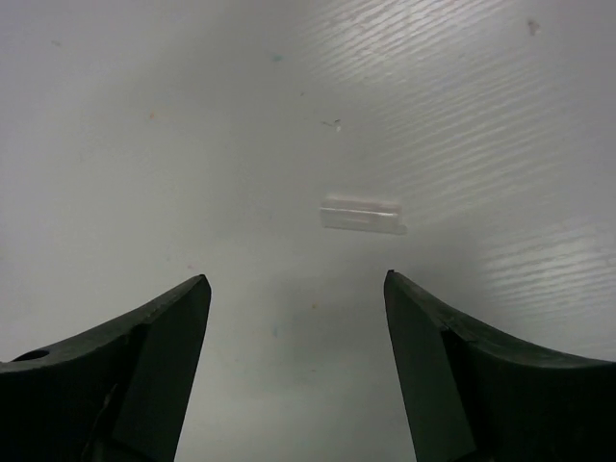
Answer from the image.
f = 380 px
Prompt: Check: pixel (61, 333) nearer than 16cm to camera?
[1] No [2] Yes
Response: [1]

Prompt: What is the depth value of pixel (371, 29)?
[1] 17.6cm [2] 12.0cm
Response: [1]

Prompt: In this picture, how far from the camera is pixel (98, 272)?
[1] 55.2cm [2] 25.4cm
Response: [2]

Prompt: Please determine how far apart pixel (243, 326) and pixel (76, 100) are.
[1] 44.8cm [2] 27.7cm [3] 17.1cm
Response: [3]

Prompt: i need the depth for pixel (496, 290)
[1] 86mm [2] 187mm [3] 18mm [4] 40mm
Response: [2]

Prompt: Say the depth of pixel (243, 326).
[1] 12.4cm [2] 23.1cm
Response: [2]

